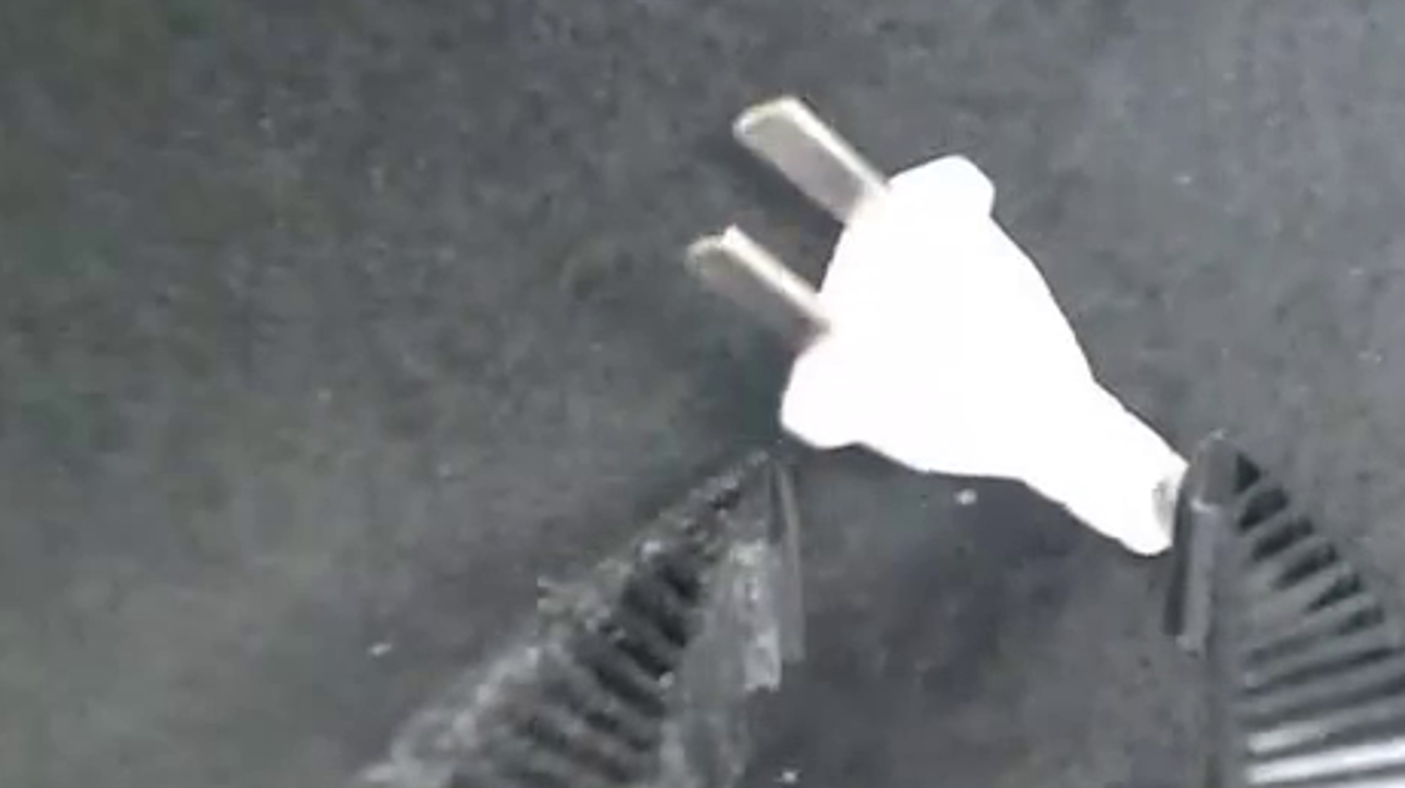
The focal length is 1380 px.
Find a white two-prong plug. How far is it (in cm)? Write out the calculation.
Position in the image: (933, 334)
Opposite edges: (907, 467), (992, 219)
Apparent size = sqrt((992 - 907)**2 + (467 - 219)**2) = 262 px
Physical size ~ 2.2 cm
Distance from the camera = focal length * physical size / apparent size = 1380 * 2.2 / 262 = 11.6 cm
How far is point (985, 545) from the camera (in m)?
0.130
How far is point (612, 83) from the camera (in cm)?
10.6
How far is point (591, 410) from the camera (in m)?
0.115
